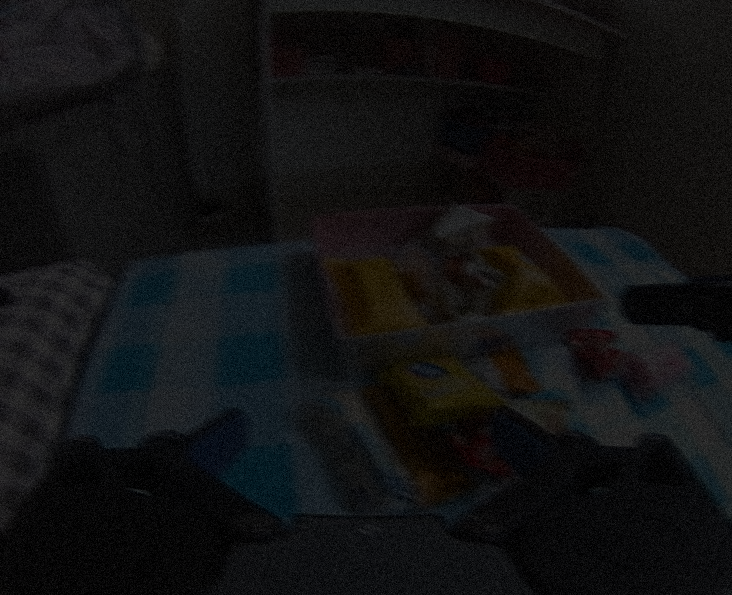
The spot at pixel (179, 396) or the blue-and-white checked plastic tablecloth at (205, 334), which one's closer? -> spot at pixel (179, 396)
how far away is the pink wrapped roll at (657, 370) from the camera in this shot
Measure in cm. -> 26.2
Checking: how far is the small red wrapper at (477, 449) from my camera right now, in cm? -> 21.5
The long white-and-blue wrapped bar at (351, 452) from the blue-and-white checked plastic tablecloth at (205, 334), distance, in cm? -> 17.6
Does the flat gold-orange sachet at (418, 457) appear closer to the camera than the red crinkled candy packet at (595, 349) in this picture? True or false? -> True.
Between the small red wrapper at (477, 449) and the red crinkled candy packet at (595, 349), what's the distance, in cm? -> 15.2
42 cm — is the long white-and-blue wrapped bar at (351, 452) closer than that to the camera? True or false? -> True.
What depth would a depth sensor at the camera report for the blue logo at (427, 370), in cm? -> 26.0
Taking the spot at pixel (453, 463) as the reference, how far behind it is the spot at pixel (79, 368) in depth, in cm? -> 4.6
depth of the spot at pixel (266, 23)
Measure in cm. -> 62.5
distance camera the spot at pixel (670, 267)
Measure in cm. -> 45.6
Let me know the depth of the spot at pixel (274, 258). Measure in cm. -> 41.9
